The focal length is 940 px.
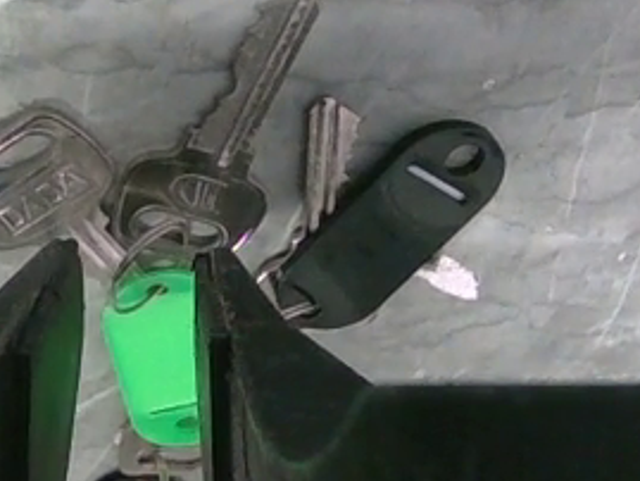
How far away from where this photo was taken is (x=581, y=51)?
6.02 inches

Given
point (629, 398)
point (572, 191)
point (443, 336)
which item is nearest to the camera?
point (629, 398)

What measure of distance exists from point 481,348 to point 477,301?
1.5 cm

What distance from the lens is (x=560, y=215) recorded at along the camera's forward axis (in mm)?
178

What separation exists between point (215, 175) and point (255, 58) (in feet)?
0.070

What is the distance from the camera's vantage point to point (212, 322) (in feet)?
0.368

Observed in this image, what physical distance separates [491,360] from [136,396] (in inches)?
2.90

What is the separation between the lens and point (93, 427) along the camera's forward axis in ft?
0.634

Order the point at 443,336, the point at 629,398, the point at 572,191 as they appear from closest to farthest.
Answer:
the point at 629,398
the point at 572,191
the point at 443,336

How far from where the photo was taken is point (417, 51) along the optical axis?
14.6cm

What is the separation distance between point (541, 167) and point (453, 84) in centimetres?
2.7

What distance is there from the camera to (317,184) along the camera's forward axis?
15.8cm

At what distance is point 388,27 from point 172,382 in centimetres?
8.0

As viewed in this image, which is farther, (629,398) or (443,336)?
(443,336)

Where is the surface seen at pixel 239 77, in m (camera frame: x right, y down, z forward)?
(-0.012, -0.025, 0.141)

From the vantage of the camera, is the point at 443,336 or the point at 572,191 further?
the point at 443,336

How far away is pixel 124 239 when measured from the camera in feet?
0.505

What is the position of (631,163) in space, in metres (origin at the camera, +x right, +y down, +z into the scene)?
(0.054, -0.014, 0.172)

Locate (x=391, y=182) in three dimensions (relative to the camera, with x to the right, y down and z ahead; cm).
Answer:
(1.1, -1.0, 15.9)

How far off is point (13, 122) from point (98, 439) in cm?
8.5

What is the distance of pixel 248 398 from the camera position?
0.082 metres

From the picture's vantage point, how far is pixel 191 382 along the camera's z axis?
0.595 feet
